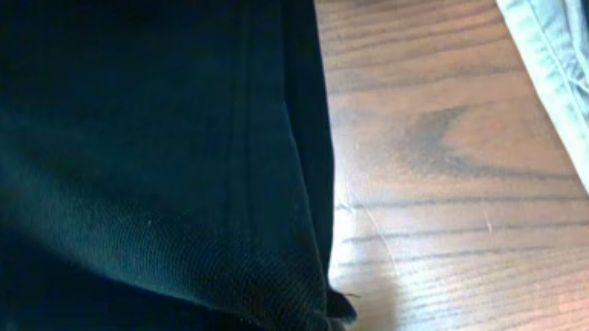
Range to the spot at pixel column 563, row 319? In centimetres, please. A rough figure will do. Answer in a sentence.
Answer: It's roughly 31 centimeters from the lens.
What's the depth to the spot at pixel column 390, row 199? In centimetres, please. A rough figure will do. Answer in a sentence.
Answer: The camera is 29 centimeters from the spot at pixel column 390, row 199.
For this image, determine the depth of the spot at pixel column 414, row 120. In centimetres, please. A rough figure will do. Tell me briefly.
Answer: 27 centimeters, roughly.
What's the z-distance of the spot at pixel column 577, row 154 from the camera? In centimetres, please. A rough figure will do. Tell me briefly.
Answer: Around 26 centimeters.
Estimate depth: the spot at pixel column 477, row 22. In centimetres, please. A rough figure will do. Tell me briefly.
Answer: About 25 centimeters from the camera.
In this picture, how far from the camera is the spot at pixel column 417, row 226? In centimetres, please. A rough figure will do. Tell me briefly.
Answer: 29 centimeters.
